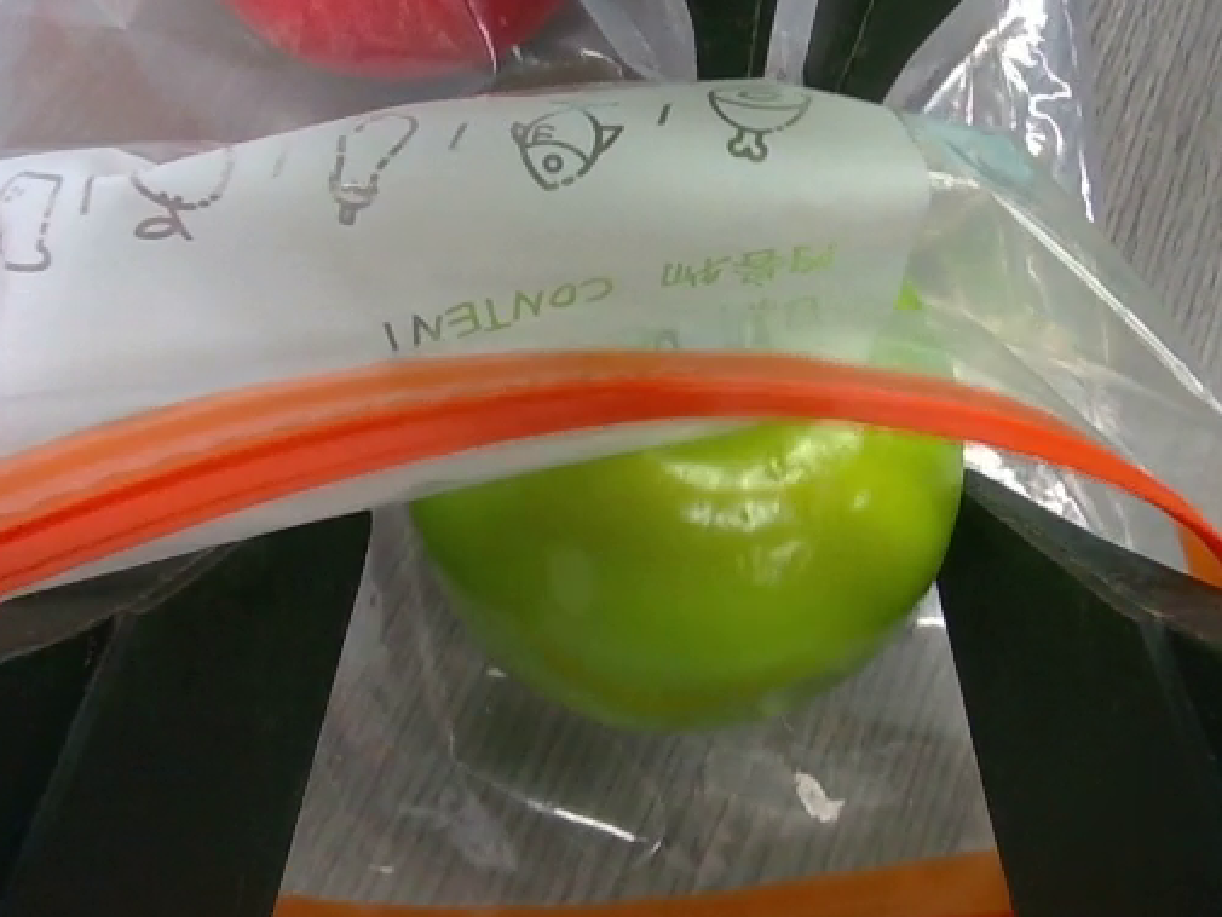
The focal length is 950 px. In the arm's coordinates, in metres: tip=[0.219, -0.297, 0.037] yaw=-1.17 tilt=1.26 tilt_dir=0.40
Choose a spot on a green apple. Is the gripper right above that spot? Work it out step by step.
Green apple: pixel (673, 586)
Spot straight below the gripper: (647, 479)
Gap right in the picture ≈ 0.004 m
Gap up in the picture ≈ -0.024 m
Picture right, in the arm's axes = (cos(yaw), sin(yaw)) = (cos(-1.17), sin(-1.17)) = (0.390, -0.921)
Picture up, in the arm's axes = (-sin(yaw), cos(yaw)) = (0.921, 0.390)
Move = gap right · picture right + gap up · picture up = 0.004 · (0.390, -0.921) + (-0.024) · (0.921, 0.390) = (-0.021, -0.013) m
Goal = tip + move = (0.219, -0.297) + (-0.021, -0.013) = (0.198, -0.310) m
Length of the move = √((-0.021)² + (-0.013)²) = 0.025 m
Lined up (within 0.02 m)? 0.025 ≥ 0.02, so no
